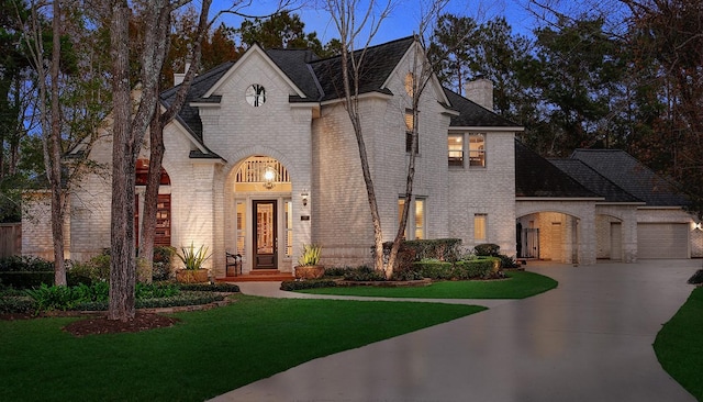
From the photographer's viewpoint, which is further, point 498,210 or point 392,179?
point 498,210

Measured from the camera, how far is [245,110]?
2234 cm

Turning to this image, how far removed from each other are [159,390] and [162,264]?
46.6ft

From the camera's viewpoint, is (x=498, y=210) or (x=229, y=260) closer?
(x=229, y=260)

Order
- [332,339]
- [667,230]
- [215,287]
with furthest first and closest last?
1. [667,230]
2. [215,287]
3. [332,339]

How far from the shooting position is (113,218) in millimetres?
10820

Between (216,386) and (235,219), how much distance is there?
16500 millimetres

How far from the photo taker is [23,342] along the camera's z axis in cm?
946

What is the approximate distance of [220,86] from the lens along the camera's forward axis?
73.3 ft

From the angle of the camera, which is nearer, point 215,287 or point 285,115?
point 215,287

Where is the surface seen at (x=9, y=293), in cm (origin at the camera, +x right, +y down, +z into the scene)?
(-724, 196, 1419)

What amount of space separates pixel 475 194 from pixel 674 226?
1350 cm

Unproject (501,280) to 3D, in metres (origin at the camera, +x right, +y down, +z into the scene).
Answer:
(4.55, 2.42, 20.34)

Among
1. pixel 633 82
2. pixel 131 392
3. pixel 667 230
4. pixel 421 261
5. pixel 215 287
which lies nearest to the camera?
pixel 131 392

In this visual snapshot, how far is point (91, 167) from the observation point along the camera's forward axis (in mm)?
18062

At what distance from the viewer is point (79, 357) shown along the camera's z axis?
8266 mm

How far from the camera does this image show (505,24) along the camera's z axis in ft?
169

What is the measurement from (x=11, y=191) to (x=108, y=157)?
4.65m

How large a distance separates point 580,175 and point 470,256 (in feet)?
42.5

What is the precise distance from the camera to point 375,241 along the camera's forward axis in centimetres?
2030

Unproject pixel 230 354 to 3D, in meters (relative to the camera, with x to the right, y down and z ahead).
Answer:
(-1.54, 1.94, 8.49)

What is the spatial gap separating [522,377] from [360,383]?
5.88 ft

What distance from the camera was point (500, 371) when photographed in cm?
760
